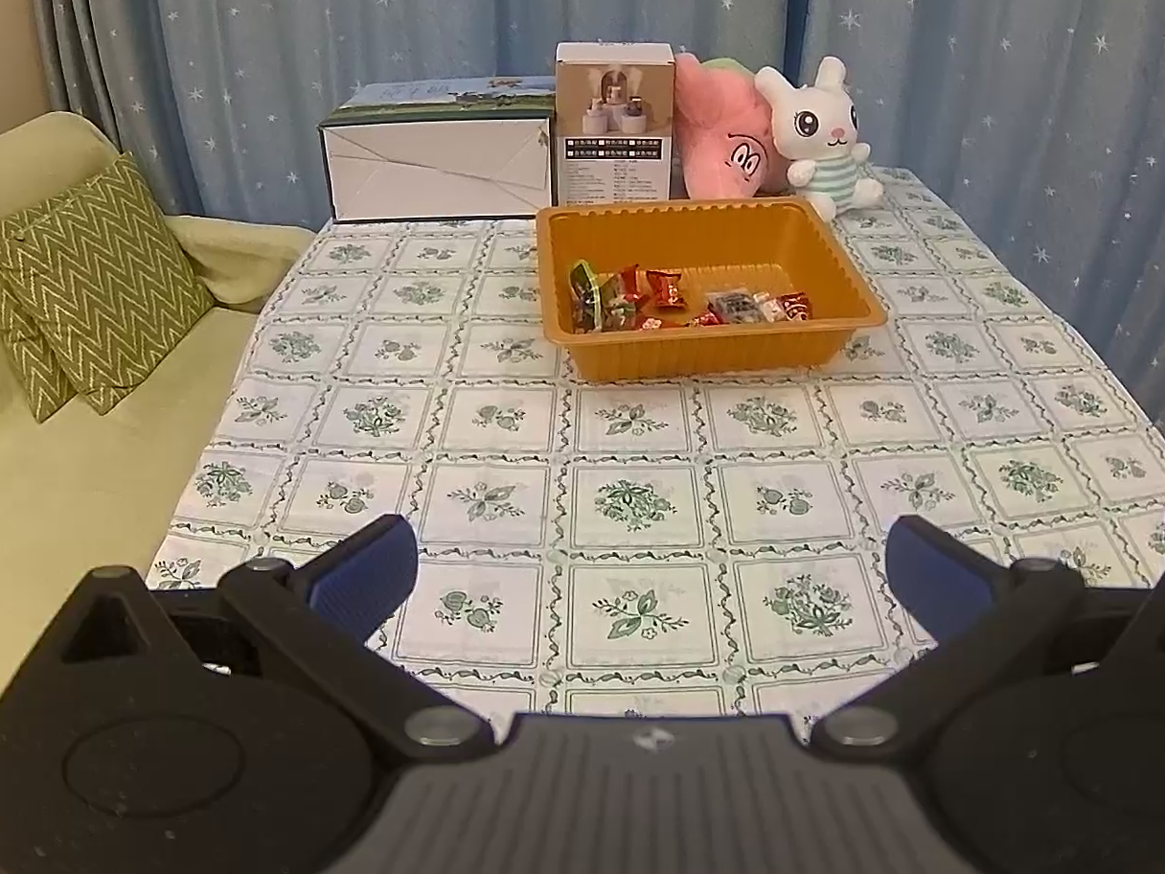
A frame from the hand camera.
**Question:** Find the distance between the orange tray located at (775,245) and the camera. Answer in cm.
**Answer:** Maybe 72.0 cm.

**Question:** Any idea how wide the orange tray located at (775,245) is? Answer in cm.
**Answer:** About 27.5 cm.

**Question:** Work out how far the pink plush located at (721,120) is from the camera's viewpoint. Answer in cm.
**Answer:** Roughly 81.1 cm.

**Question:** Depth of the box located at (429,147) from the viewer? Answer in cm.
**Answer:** Around 75.9 cm.

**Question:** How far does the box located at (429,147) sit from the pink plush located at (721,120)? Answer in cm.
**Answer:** Around 33.9 cm, point to point.

